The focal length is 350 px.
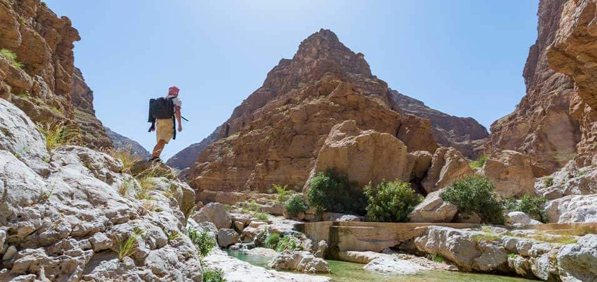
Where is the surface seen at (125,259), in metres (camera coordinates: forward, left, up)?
(3.67, 1.81, -1.24)

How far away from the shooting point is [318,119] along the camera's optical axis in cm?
5584

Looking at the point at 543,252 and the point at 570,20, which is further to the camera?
the point at 570,20

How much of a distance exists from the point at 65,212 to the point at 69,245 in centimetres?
42

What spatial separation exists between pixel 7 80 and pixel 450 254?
57.4 ft

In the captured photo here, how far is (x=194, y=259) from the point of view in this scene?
4680mm

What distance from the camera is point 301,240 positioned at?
1838 centimetres

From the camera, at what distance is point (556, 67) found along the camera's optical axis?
1123 inches

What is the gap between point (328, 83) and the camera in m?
63.5

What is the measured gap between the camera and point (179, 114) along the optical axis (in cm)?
757

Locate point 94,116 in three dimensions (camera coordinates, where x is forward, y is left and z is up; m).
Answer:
(59.19, 34.59, 4.07)

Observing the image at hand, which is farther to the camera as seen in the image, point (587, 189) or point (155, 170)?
point (587, 189)

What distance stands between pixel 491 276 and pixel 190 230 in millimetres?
8910

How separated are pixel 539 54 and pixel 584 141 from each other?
179 feet

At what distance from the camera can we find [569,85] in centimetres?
5600

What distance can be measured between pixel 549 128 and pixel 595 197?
50.8 meters

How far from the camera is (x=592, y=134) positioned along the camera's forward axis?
3375 centimetres

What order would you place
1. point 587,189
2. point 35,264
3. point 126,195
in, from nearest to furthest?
point 35,264 < point 126,195 < point 587,189

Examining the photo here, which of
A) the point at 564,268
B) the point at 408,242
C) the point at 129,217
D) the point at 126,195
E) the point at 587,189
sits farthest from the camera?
the point at 587,189

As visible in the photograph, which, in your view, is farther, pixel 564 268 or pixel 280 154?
pixel 280 154

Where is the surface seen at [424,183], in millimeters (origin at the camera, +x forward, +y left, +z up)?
(24938, -9003, -3008)

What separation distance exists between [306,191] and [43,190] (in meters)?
23.1

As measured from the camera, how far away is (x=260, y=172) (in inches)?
2189
